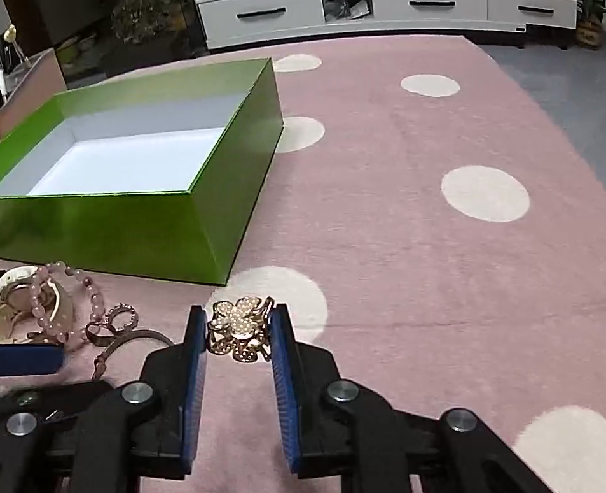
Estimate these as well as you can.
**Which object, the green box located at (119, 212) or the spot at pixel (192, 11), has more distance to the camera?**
The spot at pixel (192, 11) is the more distant one.

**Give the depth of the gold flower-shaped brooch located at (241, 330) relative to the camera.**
The depth is 0.120 meters.

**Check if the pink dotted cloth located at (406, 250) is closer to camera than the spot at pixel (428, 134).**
Yes.

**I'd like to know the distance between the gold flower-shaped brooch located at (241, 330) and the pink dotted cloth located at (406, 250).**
The distance is about 0.154 meters.

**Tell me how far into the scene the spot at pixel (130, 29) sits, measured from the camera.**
The depth is 1.690 meters.

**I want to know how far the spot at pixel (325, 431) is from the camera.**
Estimated at 0.072 meters.

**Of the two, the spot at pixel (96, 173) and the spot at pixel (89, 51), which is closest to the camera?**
Closer: the spot at pixel (96, 173)

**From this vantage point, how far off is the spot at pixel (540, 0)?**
Approximately 1.441 meters.

